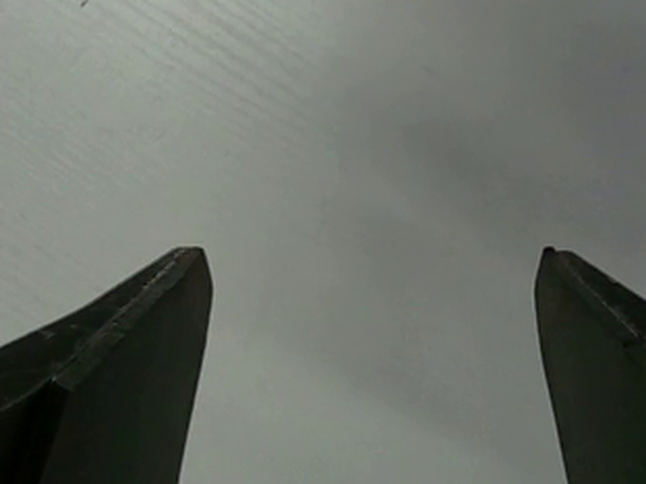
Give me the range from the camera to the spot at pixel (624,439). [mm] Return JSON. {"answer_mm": 97}
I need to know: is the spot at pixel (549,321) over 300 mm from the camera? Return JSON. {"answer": false}
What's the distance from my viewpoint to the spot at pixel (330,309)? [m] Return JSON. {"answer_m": 0.242}
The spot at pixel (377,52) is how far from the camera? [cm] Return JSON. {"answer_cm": 20.4}
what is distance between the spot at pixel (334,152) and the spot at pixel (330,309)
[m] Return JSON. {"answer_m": 0.049}
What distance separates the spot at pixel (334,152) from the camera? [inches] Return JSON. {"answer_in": 8.6}
